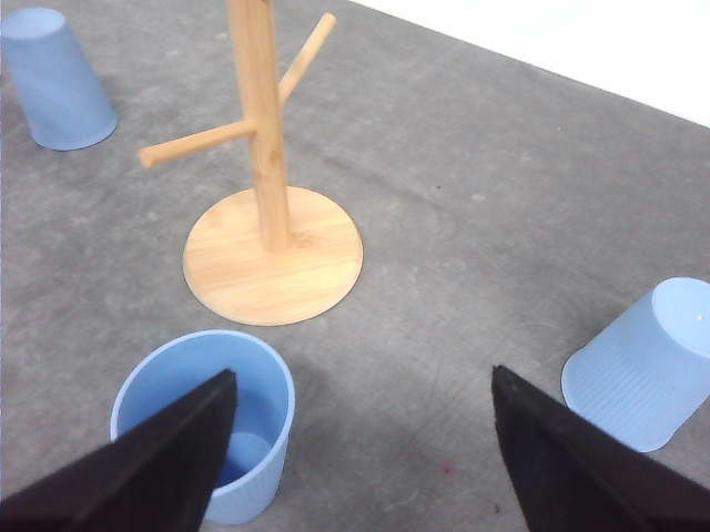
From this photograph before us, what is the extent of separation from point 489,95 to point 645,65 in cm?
18.5

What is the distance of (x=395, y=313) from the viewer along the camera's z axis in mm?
410

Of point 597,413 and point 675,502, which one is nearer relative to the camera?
point 675,502

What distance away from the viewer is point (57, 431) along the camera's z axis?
333 mm

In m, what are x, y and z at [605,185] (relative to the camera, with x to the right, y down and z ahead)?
(0.251, -0.082, 0.527)

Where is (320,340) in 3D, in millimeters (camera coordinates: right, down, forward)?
(-35, 59, 388)

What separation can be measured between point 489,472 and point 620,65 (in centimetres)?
52.9

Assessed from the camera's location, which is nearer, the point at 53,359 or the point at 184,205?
the point at 53,359

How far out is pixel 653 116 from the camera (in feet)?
2.010

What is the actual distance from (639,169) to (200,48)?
547 millimetres

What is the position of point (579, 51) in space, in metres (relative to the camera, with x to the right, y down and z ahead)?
(0.270, -0.268, 0.634)

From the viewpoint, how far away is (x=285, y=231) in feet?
1.334

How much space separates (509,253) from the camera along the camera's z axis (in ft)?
1.505

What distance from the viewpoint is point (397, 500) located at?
32.0cm

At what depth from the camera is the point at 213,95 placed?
58.4 cm

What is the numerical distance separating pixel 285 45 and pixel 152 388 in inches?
21.01

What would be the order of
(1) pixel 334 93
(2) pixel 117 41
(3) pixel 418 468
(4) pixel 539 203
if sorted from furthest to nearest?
(2) pixel 117 41, (1) pixel 334 93, (4) pixel 539 203, (3) pixel 418 468

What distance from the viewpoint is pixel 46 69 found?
454 millimetres

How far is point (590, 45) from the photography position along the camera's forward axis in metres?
0.623

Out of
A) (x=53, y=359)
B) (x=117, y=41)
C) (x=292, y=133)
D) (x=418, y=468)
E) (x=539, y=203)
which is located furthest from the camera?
(x=117, y=41)

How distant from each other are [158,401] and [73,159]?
34.3 centimetres

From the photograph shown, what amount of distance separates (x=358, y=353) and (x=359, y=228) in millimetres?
130

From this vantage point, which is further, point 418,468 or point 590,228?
point 590,228
